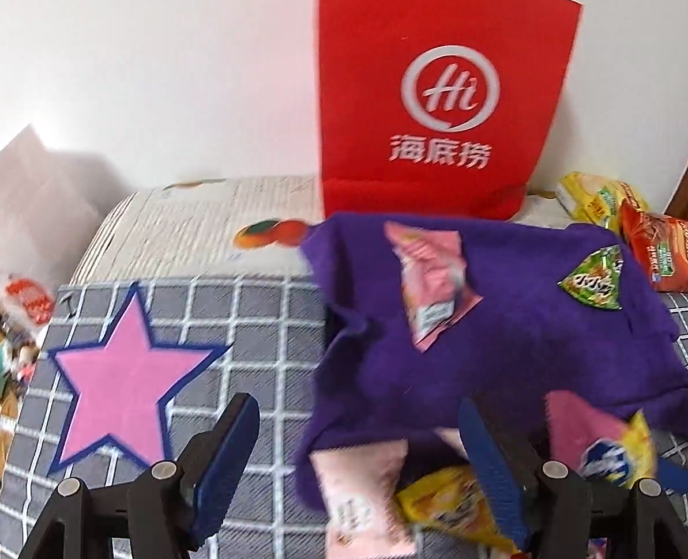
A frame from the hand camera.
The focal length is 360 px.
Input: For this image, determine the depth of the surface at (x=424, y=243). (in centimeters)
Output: 25.5
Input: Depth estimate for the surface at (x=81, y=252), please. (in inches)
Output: 14.8
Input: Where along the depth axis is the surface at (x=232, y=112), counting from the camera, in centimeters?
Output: 38.1
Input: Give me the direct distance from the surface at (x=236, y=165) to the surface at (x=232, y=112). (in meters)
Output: 0.074
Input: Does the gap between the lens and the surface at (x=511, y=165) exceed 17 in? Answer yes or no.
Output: No
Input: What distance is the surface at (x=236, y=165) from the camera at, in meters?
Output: 0.434
